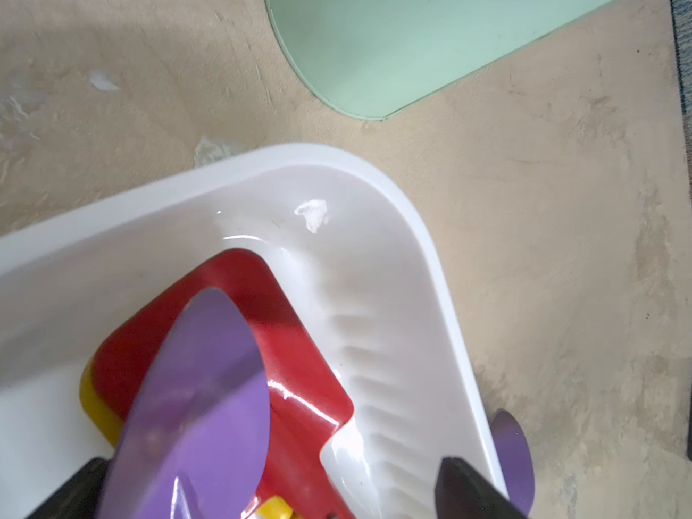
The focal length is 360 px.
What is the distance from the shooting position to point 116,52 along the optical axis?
0.400ft

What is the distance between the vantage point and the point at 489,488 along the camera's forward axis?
0.272ft

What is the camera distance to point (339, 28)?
0.479 ft

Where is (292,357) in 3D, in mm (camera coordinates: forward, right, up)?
(127, -20, -33)

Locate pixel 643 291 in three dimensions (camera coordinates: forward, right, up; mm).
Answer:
(395, 273, -30)

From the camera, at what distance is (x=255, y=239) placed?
14.5cm

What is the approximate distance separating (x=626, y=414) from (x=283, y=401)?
1.219 feet

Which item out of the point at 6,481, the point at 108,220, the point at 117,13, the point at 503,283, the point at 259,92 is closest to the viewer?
the point at 108,220

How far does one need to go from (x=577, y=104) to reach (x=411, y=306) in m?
0.287

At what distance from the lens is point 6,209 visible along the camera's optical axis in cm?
9.9

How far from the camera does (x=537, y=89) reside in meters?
0.299

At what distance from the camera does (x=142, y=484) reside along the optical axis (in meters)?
0.065

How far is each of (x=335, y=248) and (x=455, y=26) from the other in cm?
8.1

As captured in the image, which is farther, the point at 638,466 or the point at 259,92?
the point at 638,466

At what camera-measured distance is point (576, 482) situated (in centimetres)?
31.3

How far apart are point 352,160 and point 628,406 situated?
395mm

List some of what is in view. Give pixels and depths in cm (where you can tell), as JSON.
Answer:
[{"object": "yellow shovel", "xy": [94, 406], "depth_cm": 9.6}, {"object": "purple shovel", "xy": [188, 434]}]

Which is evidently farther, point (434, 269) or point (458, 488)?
point (434, 269)
